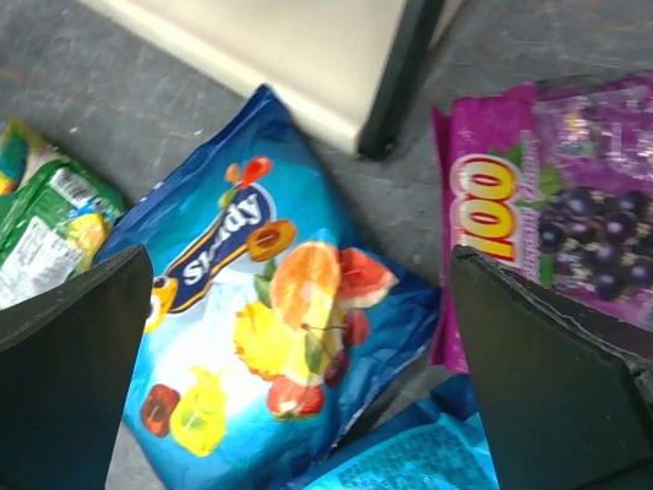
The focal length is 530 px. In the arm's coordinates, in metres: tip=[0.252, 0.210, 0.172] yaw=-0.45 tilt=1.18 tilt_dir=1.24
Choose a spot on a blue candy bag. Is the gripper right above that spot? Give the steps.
Blue candy bag: pixel (289, 325)
Going straight down, the gripper lands at: (368, 294)
Offset right in the image ~ -0.040 m
Offset up in the image ~ -0.015 m
Image right, in the arm's axes = (cos(yaw), sin(yaw)) = (cos(-0.45), sin(-0.45)) = (0.900, -0.435)
Image up, in the arm's axes = (-sin(yaw), cos(yaw)) = (0.435, 0.900)
Move = offset right * image right + offset up * image up = -0.040 * (0.900, -0.435) + (-0.015) * (0.435, 0.900) = (-0.043, 0.004) m
Goal = tip + move = (0.252, 0.210) + (-0.043, 0.004) = (0.209, 0.214) m
Distance to move = sqrt((-0.043)**2 + 0.004**2) = 0.043 m
Lined up (within 0.02 m)? 0.043 >= 0.02, so no
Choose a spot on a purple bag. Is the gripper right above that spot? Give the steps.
Purple bag: pixel (636, 189)
Going straight down, the gripper lands at: (368, 294)
Offset right in the image ~ 0.120 m
Offset up in the image ~ 0.041 m
Image right, in the arm's axes = (cos(yaw), sin(yaw)) = (cos(-0.45), sin(-0.45)) = (0.900, -0.435)
Image up, in the arm's axes = (-sin(yaw), cos(yaw)) = (0.435, 0.900)
Move = offset right * image right + offset up * image up = 0.120 * (0.900, -0.435) + 0.041 * (0.435, 0.900) = (0.126, -0.015) m
Goal = tip + move = (0.252, 0.210) + (0.126, -0.015) = (0.378, 0.195) m
Distance to move = sqrt(0.126**2 + (-0.015)**2) = 0.127 m
Lined up (within 0.02 m)? 0.127 >= 0.02, so no
